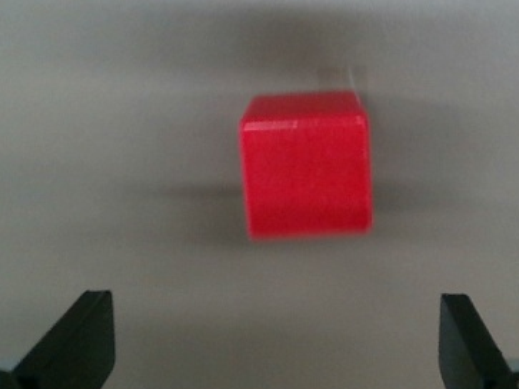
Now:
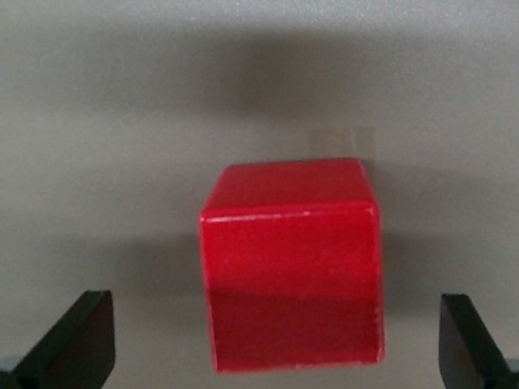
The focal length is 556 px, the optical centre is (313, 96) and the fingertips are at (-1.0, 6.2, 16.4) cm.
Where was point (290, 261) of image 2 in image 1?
[304, 158]
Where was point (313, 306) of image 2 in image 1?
[321, 190]
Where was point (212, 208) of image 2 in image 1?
[247, 121]
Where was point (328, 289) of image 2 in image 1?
[331, 178]
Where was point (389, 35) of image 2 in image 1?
out of view
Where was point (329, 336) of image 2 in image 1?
[332, 212]
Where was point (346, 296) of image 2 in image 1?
[344, 183]
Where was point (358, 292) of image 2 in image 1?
[352, 180]
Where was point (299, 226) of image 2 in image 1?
[310, 133]
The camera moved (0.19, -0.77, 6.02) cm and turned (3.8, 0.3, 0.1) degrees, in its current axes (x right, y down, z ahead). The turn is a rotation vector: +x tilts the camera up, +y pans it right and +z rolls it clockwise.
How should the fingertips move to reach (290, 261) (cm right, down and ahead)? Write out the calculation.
In image 1: (304, 158)
Lens distortion: small
With the camera's turn undone = (304, 158) rotated by (-3.8, -0.3, -0.1) degrees = (301, 196)
Shift in y = 196 - 261 = -65 px
Pixels from centre = 196 - 96 = 100 px
Depth = (focal length * move down - pixels from centre * move ahead) / shift = (556 * (-0.77) - 100 * 6.02) / (-65) = (-428.12 - 602) / (-65) = -1030.12 / (-65) = 15.8 cm
Right of the camera = (x - centre x) * depth / focal length = (290 - 313) * 15.8 / 556 = -0.7 cm
Down from the camera = (y - centre y) * depth / focal length = (261 - 96) * 15.8 / 556 = 4.7 cm
Offset = (right, down, depth) - fingertips = (-0.7, 4.7, 15.8) - (-1.0, 6.2, 16.4) = (0.3, -1.5, -0.6) cm
Between the fingers? maybe
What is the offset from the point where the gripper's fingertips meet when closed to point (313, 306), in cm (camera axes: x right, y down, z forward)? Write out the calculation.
In image 1: (321, 190)
Lens distortion: small
With the camera's turn undone = (321, 190) rotated by (-3.8, -0.3, -0.1) degrees = (318, 228)
Shift in y = 228 - 306 = -78 px
Pixels from centre = 228 - 96 = 132 px
Depth = (focal length * move down - pixels from centre * move ahead) / shift = (556 * (-0.77) - 132 * 6.02) / (-78) = (-428.12 - 794.64) / (-78) = -1222.76 / (-78) = 15.7 cm
Right of the camera = (x - centre x) * depth / focal length = (313 - 313) * 15.7 / 556 = 0.0 cm
Down from the camera = (y - centre y) * depth / focal length = (306 - 96) * 15.7 / 556 = 5.9 cm
Offset = (right, down, depth) - fingertips = (0.0, 5.9, 15.7) - (-1.0, 6.2, 16.4) = (1.0, -0.3, -0.7) cm
Between the fingers? yes
